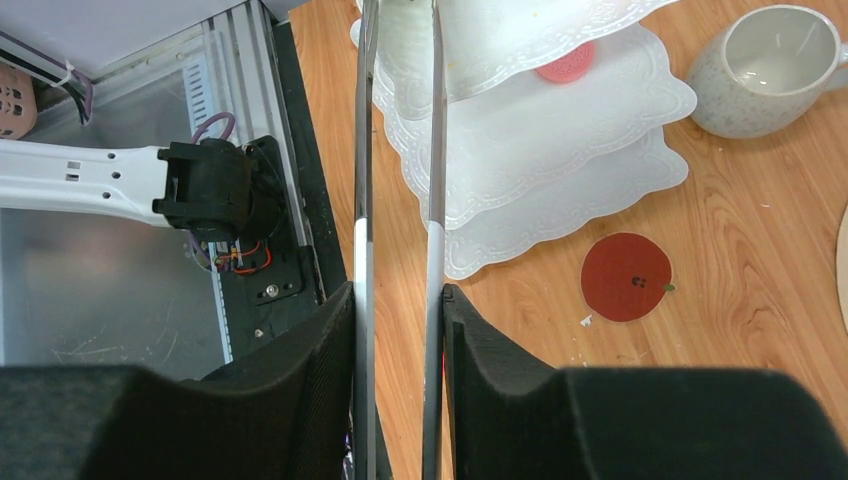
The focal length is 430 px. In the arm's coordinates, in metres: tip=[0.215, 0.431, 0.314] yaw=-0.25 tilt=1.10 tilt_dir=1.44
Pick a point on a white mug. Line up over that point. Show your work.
White mug: at (764, 70)
Going straight down, the gripper lands at: (482, 319)
Error right in the picture: about 0.257 m
Error up in the picture: about 0.212 m
Picture right, in the arm's axes = (cos(yaw), sin(yaw)) = (cos(-0.25), sin(-0.25)) = (0.969, -0.247)
Picture up, in the arm's axes = (-sin(yaw), cos(yaw)) = (0.247, 0.969)
Move = error right * picture right + error up * picture up = 0.257 * (0.969, -0.247) + 0.212 * (0.247, 0.969) = (0.301, 0.142) m
Goal = tip + move = (0.215, 0.431) + (0.301, 0.142) = (0.516, 0.573) m
Distance to move = sqrt(0.301^2 + 0.142^2) = 0.333 m
Lined up before the move (within 0.02 m)? 0.333 >= 0.02, so no
